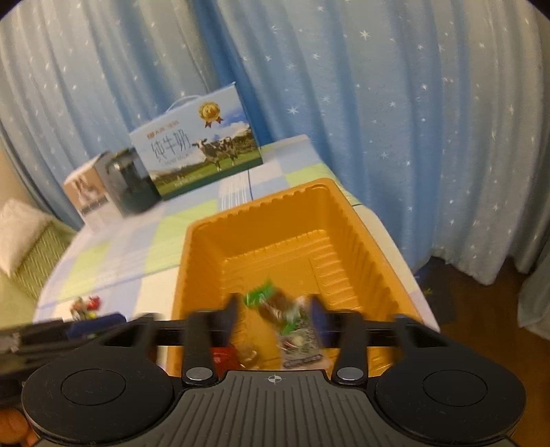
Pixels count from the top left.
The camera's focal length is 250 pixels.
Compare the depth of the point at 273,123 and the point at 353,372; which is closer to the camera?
The point at 353,372 is nearer.
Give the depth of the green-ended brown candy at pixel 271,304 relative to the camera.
Roughly 14.0 centimeters.
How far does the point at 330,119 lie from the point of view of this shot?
Looks like 67.7 centimeters.
